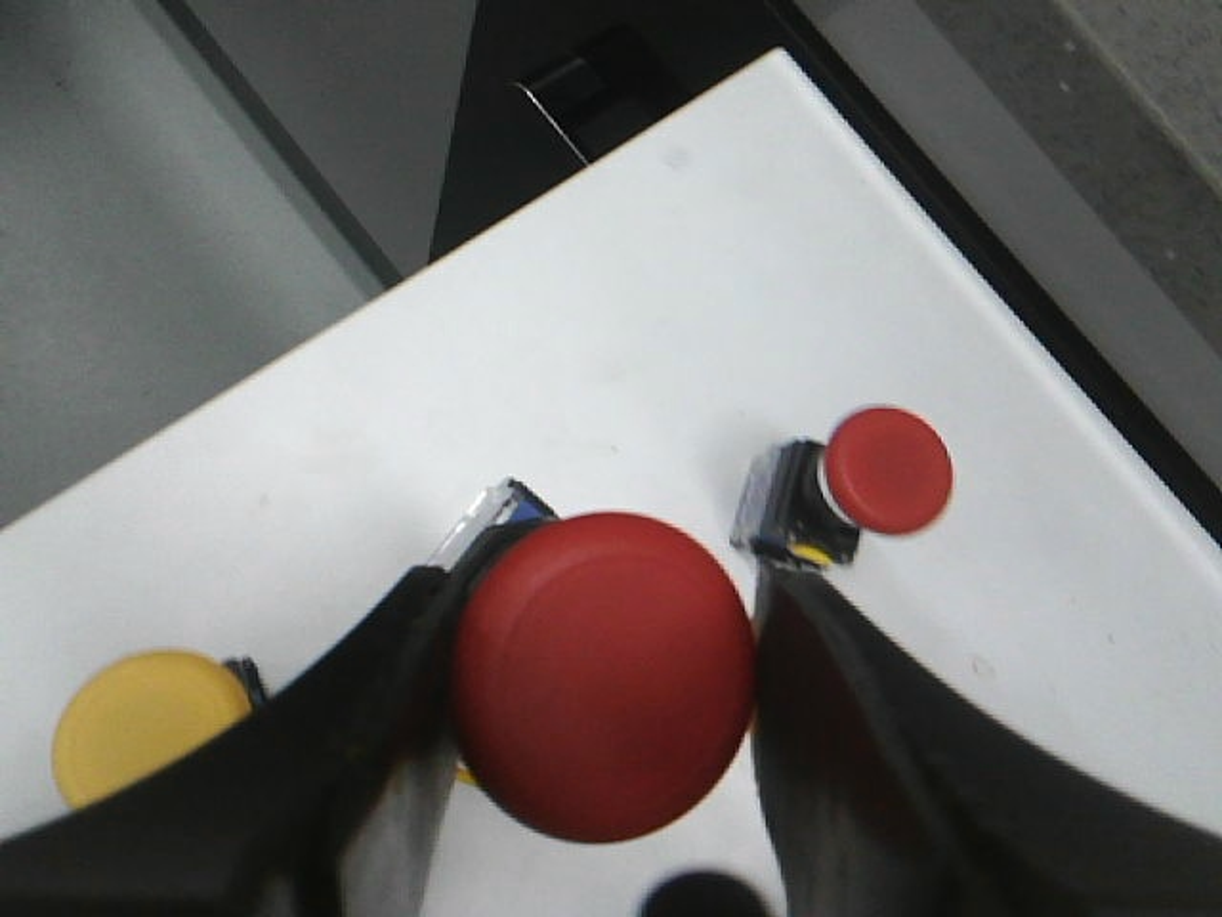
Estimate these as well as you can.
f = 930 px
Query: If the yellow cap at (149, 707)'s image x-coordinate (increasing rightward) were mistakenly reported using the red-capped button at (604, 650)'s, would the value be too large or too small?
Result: too large
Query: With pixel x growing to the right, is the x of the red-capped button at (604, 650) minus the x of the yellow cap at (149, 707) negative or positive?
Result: positive
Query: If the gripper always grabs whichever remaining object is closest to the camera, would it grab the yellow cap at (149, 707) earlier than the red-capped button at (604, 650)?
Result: no
